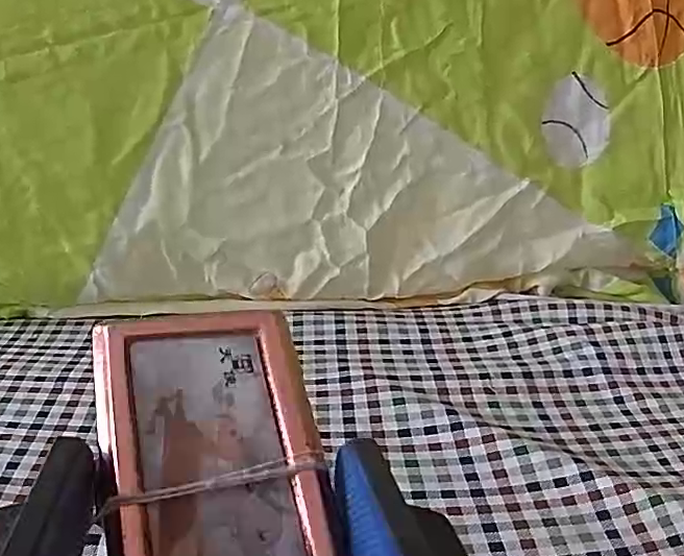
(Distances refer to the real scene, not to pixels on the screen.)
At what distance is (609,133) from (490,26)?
0.396ft

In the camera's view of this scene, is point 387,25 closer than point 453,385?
No

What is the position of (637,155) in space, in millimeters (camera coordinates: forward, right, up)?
(448, 229, 91)

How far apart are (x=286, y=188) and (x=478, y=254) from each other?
14.4cm

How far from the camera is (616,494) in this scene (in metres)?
0.263

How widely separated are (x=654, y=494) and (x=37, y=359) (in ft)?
1.171

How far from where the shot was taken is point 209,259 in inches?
16.38

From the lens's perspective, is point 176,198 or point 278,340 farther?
point 176,198

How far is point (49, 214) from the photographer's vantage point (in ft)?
1.240

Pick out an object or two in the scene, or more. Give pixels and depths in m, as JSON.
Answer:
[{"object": "copper-framed box", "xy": [221, 504], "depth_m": 0.106}, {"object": "checked tablecloth", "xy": [568, 507], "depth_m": 0.261}]

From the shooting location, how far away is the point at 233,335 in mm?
130

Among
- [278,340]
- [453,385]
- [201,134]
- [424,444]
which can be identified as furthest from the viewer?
[201,134]

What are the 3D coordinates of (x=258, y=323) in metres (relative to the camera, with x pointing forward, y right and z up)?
(0.133, -0.017, -0.010)

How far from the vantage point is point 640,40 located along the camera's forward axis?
1.382ft

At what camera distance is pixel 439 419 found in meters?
0.324

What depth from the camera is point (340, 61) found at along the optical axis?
0.390m

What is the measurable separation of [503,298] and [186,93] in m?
0.260

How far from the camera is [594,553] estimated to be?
0.765 ft
